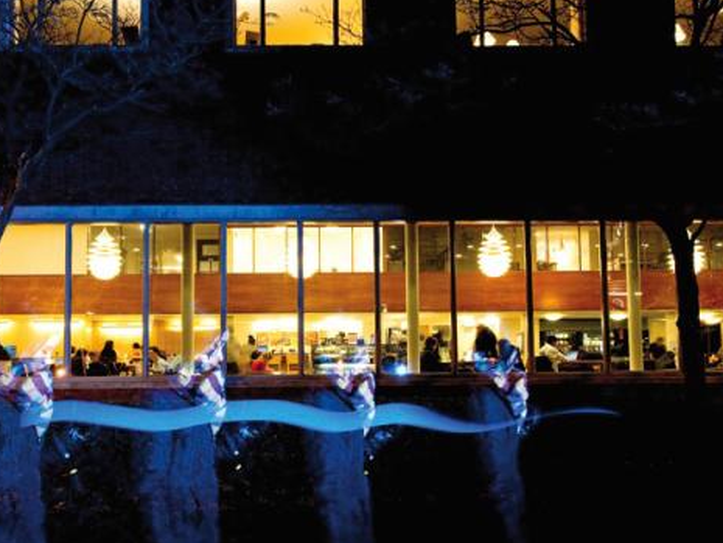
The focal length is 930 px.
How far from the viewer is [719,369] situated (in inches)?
651

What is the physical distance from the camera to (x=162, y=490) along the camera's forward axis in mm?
9562

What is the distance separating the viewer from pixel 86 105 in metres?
15.4

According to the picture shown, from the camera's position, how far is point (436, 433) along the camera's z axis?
9754mm

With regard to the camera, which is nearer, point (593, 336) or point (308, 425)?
point (308, 425)

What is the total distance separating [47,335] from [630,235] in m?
10.6

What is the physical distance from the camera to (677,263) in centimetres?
1164

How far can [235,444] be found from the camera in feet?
32.1

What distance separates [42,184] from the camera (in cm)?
1556

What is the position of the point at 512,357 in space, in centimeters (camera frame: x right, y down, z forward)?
(185, 105, 1147)

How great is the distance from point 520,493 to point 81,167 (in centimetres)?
960

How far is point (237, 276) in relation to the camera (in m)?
16.0

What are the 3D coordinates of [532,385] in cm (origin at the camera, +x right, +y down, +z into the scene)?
(290, 192, 1582)

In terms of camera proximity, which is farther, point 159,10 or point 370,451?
point 159,10

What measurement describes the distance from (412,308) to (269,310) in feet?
8.21

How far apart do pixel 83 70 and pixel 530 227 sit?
26.2 ft

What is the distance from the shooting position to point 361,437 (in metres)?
10.1

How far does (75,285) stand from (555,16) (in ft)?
29.9

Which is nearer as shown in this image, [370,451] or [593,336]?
[370,451]

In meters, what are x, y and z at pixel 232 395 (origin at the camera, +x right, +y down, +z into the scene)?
(-2.15, 2.07, 15.45)

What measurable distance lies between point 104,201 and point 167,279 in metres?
1.72
